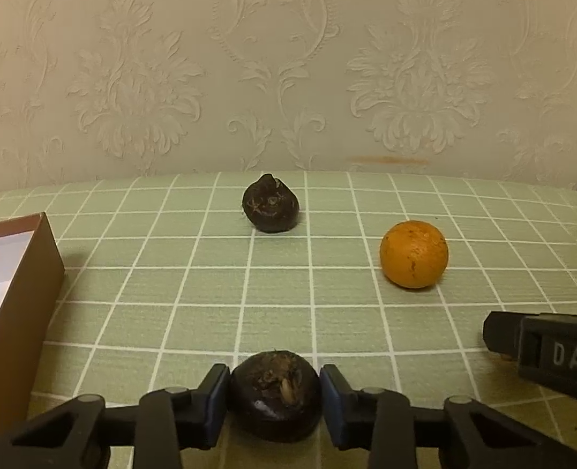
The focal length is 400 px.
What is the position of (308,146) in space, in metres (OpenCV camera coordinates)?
(0.019, -0.084, 0.373)

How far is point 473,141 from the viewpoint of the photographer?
365mm

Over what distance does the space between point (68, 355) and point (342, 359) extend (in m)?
0.141

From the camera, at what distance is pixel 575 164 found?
1.203ft

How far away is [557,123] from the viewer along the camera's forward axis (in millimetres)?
346

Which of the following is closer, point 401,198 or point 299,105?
point 401,198

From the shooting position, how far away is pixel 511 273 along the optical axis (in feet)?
0.775

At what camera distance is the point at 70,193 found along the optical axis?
336mm

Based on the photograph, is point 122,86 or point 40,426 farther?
point 122,86

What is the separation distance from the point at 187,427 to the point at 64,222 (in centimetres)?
25.9

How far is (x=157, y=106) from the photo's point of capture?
0.350 m

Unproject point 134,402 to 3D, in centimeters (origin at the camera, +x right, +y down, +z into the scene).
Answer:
(-6.9, 7.4, 15.8)

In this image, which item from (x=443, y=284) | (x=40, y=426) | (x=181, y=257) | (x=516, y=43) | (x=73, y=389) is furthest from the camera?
(x=516, y=43)

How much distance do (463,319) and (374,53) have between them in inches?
9.58

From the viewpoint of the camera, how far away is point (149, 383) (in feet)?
0.548

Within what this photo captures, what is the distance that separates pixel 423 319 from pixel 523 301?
73mm

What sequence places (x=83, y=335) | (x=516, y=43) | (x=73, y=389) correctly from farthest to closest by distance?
(x=516, y=43)
(x=83, y=335)
(x=73, y=389)

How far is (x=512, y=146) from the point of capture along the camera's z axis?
14.31 inches

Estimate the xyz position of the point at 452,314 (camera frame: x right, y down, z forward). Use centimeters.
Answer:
(9.1, 4.2, 20.5)

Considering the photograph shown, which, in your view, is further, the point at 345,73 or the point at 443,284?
the point at 345,73

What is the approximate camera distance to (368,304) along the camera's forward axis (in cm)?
21.3

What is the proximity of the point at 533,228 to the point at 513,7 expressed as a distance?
0.695 feet

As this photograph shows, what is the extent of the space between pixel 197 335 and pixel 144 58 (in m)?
0.266
